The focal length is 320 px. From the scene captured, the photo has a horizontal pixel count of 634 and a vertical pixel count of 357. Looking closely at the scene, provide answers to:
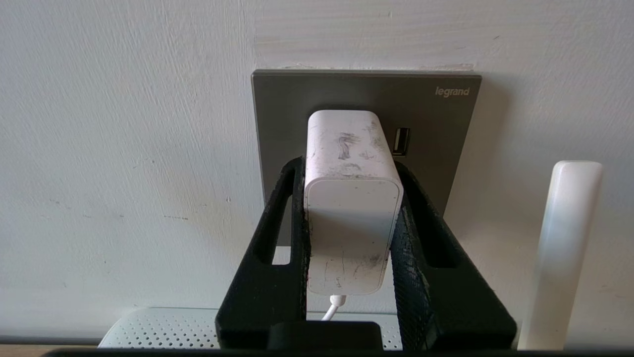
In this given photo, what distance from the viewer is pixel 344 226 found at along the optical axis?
103 mm

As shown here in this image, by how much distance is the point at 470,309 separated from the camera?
0.067 meters

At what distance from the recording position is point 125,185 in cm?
16.5

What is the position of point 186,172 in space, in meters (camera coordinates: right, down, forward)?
(-0.063, -0.004, 0.160)

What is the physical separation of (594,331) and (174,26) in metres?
0.306

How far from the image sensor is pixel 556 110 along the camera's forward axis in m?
0.138

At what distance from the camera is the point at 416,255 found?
0.082 meters

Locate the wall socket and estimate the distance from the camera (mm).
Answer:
(426, 109), 131 mm

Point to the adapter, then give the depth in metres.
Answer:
(352, 199), 0.097 metres

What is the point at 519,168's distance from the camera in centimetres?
15.2

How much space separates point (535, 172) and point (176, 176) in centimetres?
17.5

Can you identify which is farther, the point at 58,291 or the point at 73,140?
the point at 58,291

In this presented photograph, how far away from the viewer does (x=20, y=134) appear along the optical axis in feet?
0.498

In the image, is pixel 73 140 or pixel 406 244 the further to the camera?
pixel 73 140

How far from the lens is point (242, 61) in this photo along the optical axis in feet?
0.429

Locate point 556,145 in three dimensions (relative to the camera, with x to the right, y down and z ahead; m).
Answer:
(0.110, -0.017, 0.146)

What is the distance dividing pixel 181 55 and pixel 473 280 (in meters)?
0.129

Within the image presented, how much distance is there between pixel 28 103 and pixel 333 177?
145 mm

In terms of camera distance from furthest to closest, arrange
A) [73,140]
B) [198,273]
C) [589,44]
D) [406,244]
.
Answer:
[198,273] → [73,140] → [589,44] → [406,244]
